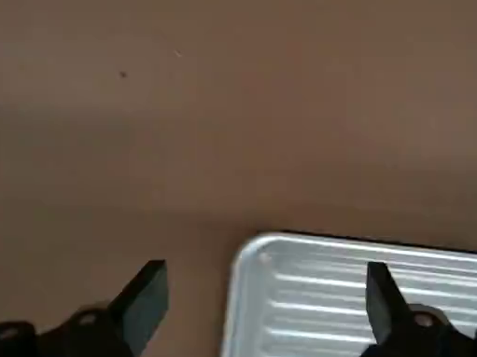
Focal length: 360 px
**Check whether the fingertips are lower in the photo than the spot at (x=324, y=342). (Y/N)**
N.

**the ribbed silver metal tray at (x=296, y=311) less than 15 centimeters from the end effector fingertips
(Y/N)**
Y.

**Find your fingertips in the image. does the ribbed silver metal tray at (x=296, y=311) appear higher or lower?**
Lower.

